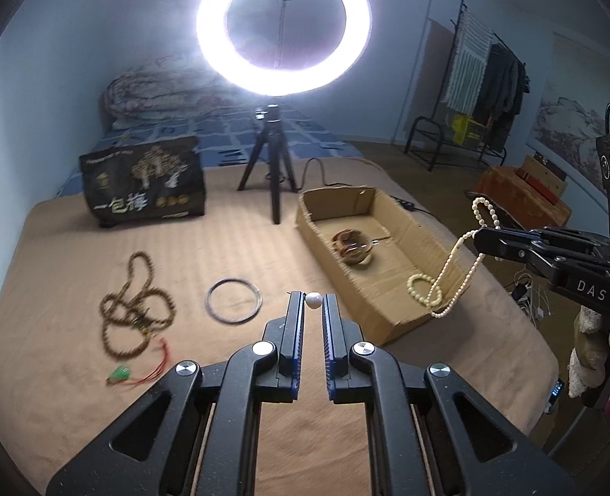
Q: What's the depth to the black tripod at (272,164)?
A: 40.4cm
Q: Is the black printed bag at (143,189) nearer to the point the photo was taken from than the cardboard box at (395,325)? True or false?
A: false
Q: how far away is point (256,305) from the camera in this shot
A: 30.2cm
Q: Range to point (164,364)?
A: 22.0cm
